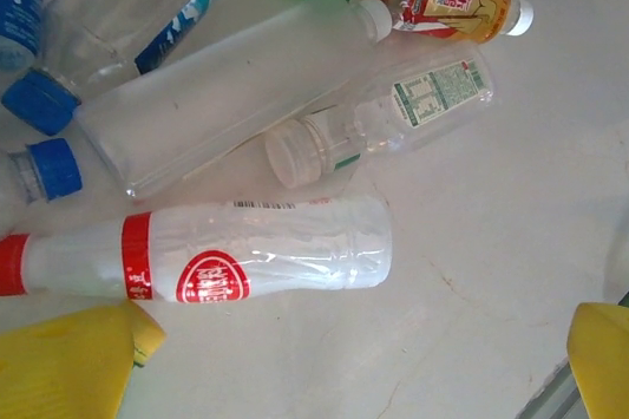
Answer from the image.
[request] If a tool sweeps the blue cap near (x=35, y=97) rightward in the camera image, does the blue cap near (x=35, y=97) get closer to the red-capped white bottle near (x=237, y=250)?
[reply] yes
[request] Working leftmost-first in the camera view, which should be grasped before the other, the red-capped white bottle near (x=237, y=250) or the red cap near (x=1, y=268)?
[reply] the red cap
[request] In OpenGL-style texture coordinates with v = 0 at the bottom of the image, which has the smaller v, the red cap near (x=1, y=268) or the blue cap near (x=35, y=97)?
[reply] the red cap
[request] If a tool sits on the left side of the red cap near (x=1, y=268) in the camera's view and pushes it sideways, will the red cap near (x=1, y=268) move away from the gripper?
[reply] no
[request] If you scatter-plot the objects' pixel coordinates on matplotlib's default y-up axes without inverting them, which of the red cap near (x=1, y=268) or the blue cap near (x=35, y=97) is plotted lower?
[reply] the blue cap
